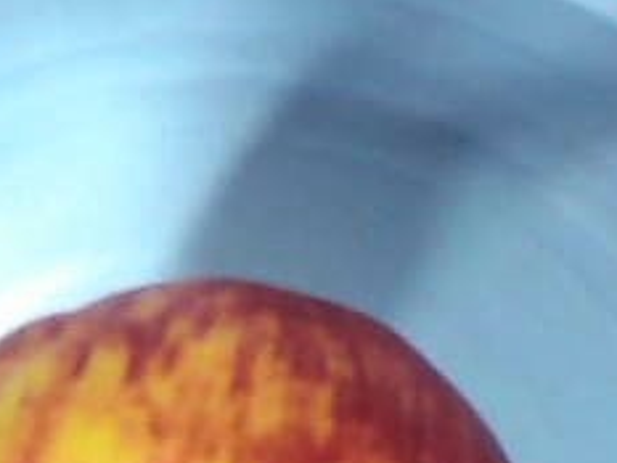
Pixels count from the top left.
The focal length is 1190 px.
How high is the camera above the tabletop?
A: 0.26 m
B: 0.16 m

B: 0.16 m

